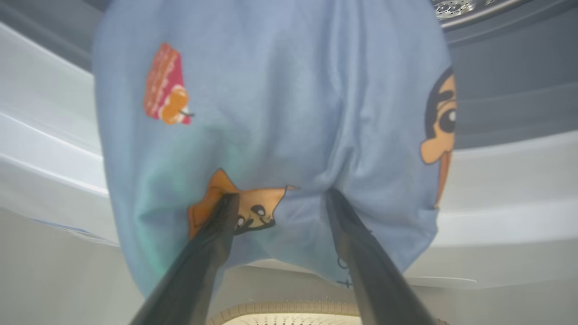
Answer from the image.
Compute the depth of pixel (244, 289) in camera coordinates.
0.293 metres

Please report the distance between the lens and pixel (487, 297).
0.307 metres

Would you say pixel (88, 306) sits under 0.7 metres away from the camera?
yes

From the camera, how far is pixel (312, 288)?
0.299 metres

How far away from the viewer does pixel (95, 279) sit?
0.299 metres

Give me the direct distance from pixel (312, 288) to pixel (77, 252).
0.352 metres

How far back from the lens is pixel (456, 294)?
0.309 metres

